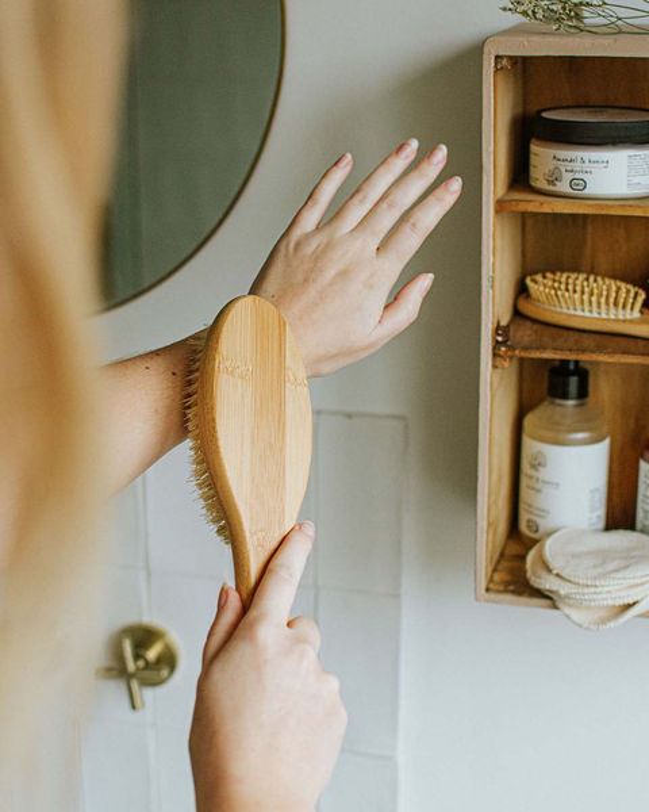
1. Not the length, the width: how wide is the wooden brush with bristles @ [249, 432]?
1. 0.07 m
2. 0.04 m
1
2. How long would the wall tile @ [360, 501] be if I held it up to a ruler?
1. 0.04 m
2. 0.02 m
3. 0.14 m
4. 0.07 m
3
